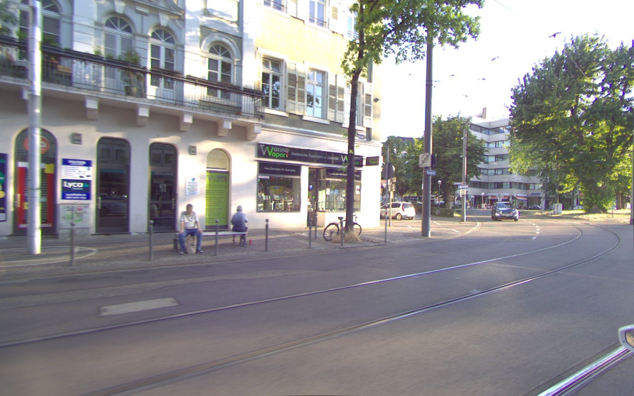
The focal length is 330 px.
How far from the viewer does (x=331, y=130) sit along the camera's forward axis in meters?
16.5

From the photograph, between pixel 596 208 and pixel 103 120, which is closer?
pixel 103 120

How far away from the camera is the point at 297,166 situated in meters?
15.1

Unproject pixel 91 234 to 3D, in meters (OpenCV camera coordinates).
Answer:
(-7.73, 1.10, 11.02)

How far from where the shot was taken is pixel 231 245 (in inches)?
389

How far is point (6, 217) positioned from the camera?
9.82 meters

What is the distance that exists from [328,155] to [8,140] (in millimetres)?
11770

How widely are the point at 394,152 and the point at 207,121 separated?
22.6 metres

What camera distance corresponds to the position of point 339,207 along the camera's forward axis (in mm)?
17644

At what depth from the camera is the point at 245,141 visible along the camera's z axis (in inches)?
549

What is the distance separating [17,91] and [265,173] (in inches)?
334

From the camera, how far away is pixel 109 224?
11.6 metres

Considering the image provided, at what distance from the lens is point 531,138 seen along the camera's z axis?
4071 cm

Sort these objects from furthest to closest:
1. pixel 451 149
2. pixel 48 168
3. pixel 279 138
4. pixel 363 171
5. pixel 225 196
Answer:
pixel 451 149, pixel 363 171, pixel 279 138, pixel 225 196, pixel 48 168

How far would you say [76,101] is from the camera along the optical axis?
35.1 ft

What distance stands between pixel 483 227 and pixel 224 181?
598 inches

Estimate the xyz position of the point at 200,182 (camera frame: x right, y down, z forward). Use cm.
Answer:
(-474, -68, 1301)

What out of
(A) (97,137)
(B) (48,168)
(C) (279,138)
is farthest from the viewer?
(C) (279,138)

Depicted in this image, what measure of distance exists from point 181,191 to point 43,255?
5.32m

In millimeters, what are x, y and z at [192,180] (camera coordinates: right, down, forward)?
(-5013, -774, 12787)

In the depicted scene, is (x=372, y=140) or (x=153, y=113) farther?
(x=372, y=140)

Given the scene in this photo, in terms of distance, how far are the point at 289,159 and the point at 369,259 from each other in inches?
313

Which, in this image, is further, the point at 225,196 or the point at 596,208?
the point at 596,208
